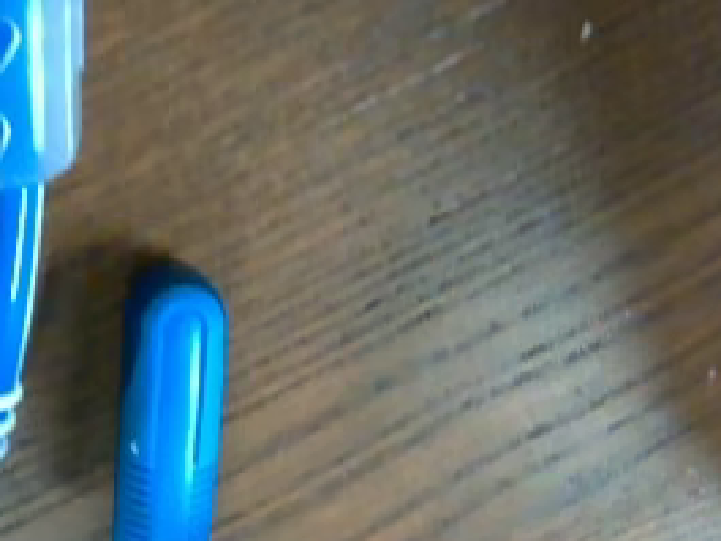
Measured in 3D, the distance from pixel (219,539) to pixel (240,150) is 2.0 inches.
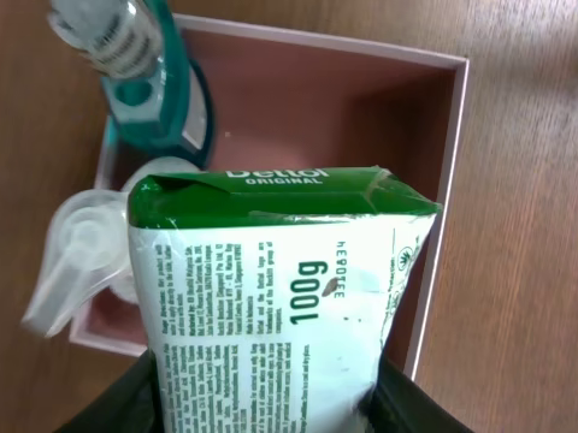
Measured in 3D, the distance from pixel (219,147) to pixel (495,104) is 8.4 inches.
